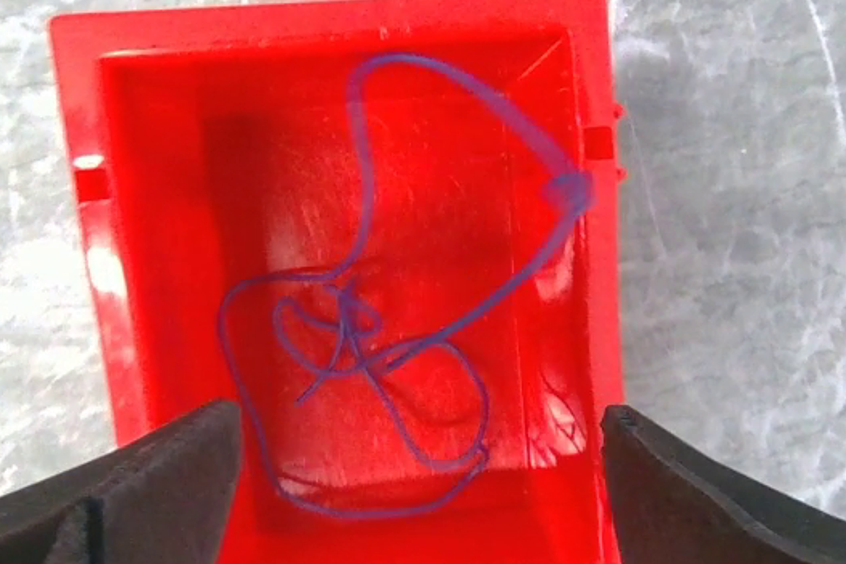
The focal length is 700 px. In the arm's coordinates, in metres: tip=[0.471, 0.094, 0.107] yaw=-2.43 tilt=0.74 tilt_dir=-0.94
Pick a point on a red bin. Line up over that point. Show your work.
Red bin: pixel (203, 90)
Going straight down, the gripper lands at: (410, 349)
Offset right in the image ~ -0.052 m
Offset up in the image ~ 0.074 m
Image right, in the arm's axes = (cos(yaw), sin(yaw)) = (cos(-2.43), sin(-2.43)) = (-0.757, -0.653)
Image up, in the arm's axes = (-sin(yaw), cos(yaw)) = (0.653, -0.757)
Move = offset right * image right + offset up * image up = -0.052 * (-0.757, -0.653) + 0.074 * (0.653, -0.757) = (0.088, -0.022) m
Target = tip + move = (0.471, 0.094) + (0.088, -0.022) = (0.559, 0.072) m
Distance to move = sqrt(0.088**2 + (-0.022)**2) = 0.091 m
Lined up before the move (within 0.02 m)? 0.091 >= 0.02, so no
